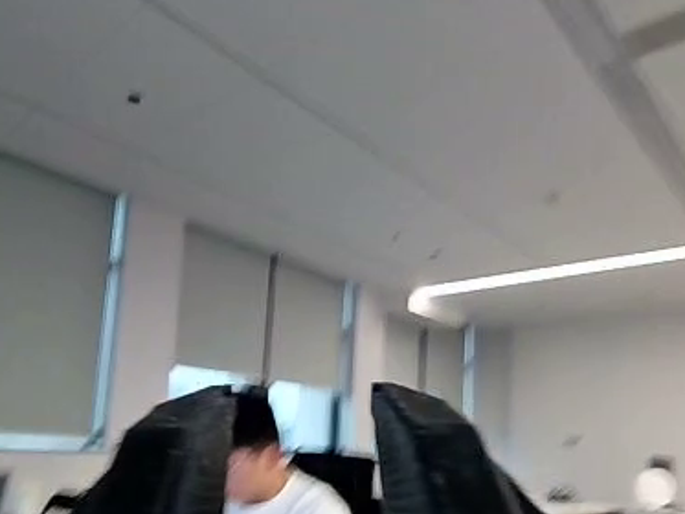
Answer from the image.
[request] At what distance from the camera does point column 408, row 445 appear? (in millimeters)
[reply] 71
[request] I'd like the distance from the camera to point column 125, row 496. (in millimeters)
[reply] 57
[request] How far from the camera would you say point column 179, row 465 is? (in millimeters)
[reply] 62
